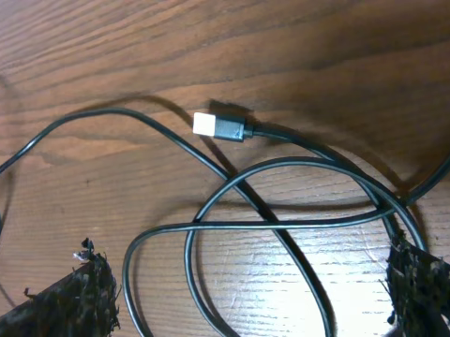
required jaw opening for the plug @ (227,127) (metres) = 0.013
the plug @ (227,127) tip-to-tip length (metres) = 0.035
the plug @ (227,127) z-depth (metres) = 0.170
